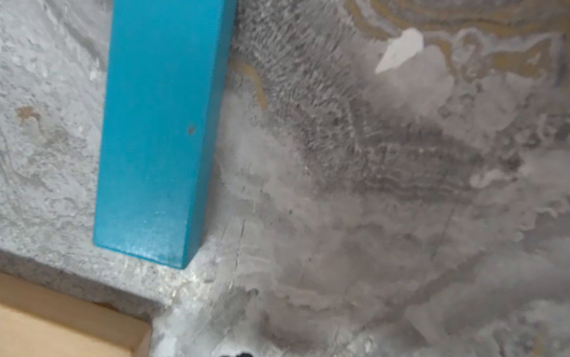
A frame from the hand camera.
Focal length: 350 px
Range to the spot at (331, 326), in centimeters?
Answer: 10.9
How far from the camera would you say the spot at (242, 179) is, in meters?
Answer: 0.103
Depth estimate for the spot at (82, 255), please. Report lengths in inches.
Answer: 4.3
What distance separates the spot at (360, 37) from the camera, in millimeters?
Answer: 96
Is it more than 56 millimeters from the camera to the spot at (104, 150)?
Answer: yes
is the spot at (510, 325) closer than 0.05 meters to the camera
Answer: no
